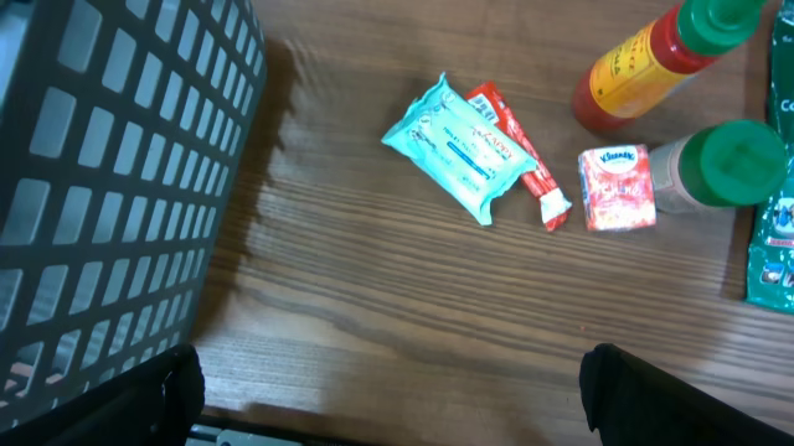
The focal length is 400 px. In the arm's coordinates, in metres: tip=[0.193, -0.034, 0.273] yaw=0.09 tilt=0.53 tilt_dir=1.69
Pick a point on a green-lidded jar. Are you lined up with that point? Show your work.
Green-lidded jar: at (717, 169)
Spot straight below the gripper: (402, 280)
Gap right in the picture ≈ 0.236 m
Gap up in the picture ≈ 0.091 m
Picture right, in the arm's axes = (cos(yaw), sin(yaw)) = (cos(0.09), sin(0.09)) = (0.996, 0.090)
Picture up, in the arm's axes = (-sin(yaw), cos(yaw)) = (-0.090, 0.996)
Move = gap right × picture right + gap up × picture up = 0.236 × (0.996, 0.090) + 0.091 × (-0.090, 0.996) = (0.227, 0.112) m
Target = tip + move = (0.193, -0.034) + (0.227, 0.112) = (0.420, 0.078) m
Distance to move = √(0.227² + 0.112²) = 0.253 m
Lined up (within 0.02 m)? 0.253 ≥ 0.02, so no
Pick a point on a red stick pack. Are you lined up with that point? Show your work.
Red stick pack: at (484, 97)
Spot straight below the gripper: (402, 280)
Gap right in the picture ≈ 0.077 m
Gap up in the picture ≈ 0.175 m
Picture right, in the arm's axes = (cos(yaw), sin(yaw)) = (cos(0.09), sin(0.09)) = (0.996, 0.090)
Picture up, in the arm's axes = (-sin(yaw), cos(yaw)) = (-0.090, 0.996)
Move = gap right × picture right + gap up × picture up = 0.077 × (0.996, 0.090) + 0.175 × (-0.090, 0.996) = (0.061, 0.181) m
Target = tip + move = (0.193, -0.034) + (0.061, 0.181) = (0.254, 0.147) m
Distance to move = √(0.061² + 0.181²) = 0.191 m
Lined up (within 0.02 m)? 0.191 ≥ 0.02, so no
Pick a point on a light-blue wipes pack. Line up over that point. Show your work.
Light-blue wipes pack: at (444, 136)
Spot straight below the gripper: (402, 280)
Gap right in the picture ≈ 0.037 m
Gap up in the picture ≈ 0.130 m
Picture right, in the arm's axes = (cos(yaw), sin(yaw)) = (cos(0.09), sin(0.09)) = (0.996, 0.090)
Picture up, in the arm's axes = (-sin(yaw), cos(yaw)) = (-0.090, 0.996)
Move = gap right × picture right + gap up × picture up = 0.037 × (0.996, 0.090) + 0.130 × (-0.090, 0.996) = (0.025, 0.133) m
Target = tip + move = (0.193, -0.034) + (0.025, 0.133) = (0.218, 0.099) m
Distance to move = √(0.025² + 0.133²) = 0.135 m
Lined up before the move (within 0.02 m)? 0.135 ≥ 0.02, so no
